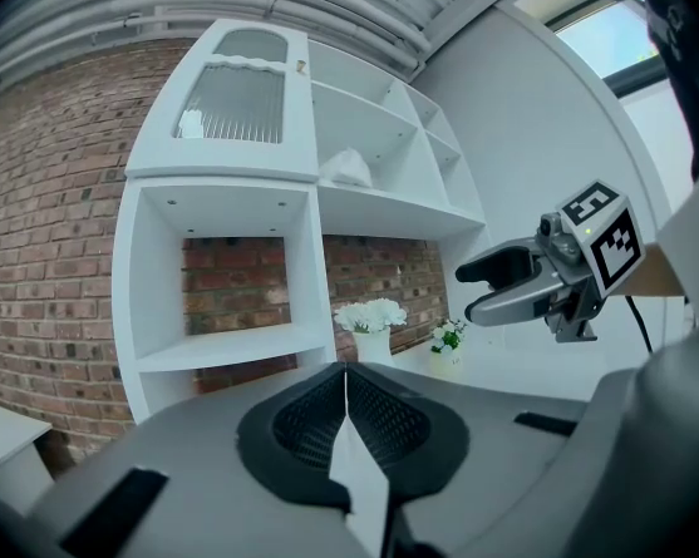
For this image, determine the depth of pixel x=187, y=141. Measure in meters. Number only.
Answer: 0.18
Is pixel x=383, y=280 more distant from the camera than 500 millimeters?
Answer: Yep.
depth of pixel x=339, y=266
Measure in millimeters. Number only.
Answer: 649
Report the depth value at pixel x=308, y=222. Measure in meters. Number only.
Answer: 0.29
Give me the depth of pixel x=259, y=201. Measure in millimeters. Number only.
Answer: 282
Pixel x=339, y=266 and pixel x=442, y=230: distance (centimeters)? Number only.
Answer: 41
